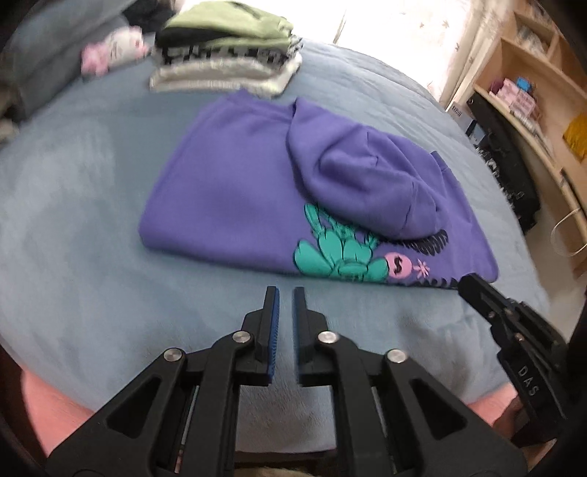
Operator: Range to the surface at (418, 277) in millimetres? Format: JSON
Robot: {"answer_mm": 256}
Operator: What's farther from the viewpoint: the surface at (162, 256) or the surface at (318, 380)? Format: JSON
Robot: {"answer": "surface at (162, 256)"}
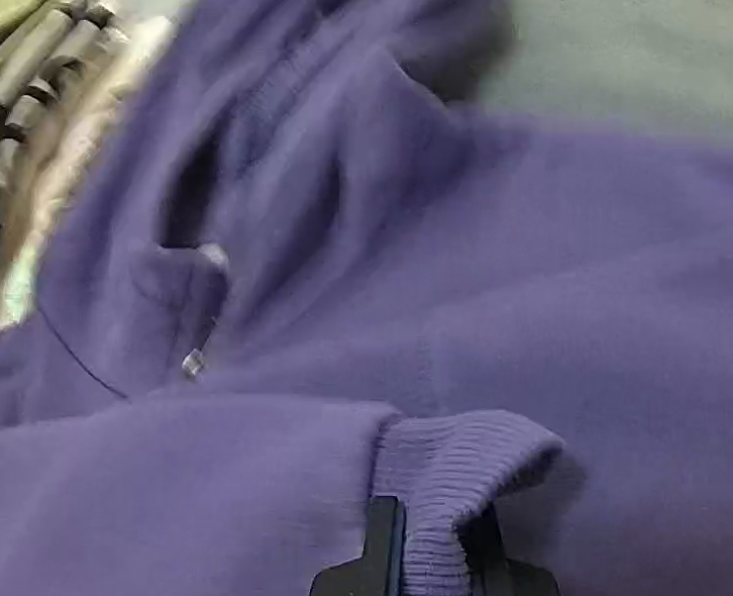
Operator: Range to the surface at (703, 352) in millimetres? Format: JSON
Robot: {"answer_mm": 126}
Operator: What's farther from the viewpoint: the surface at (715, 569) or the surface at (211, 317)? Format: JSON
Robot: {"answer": "surface at (211, 317)"}
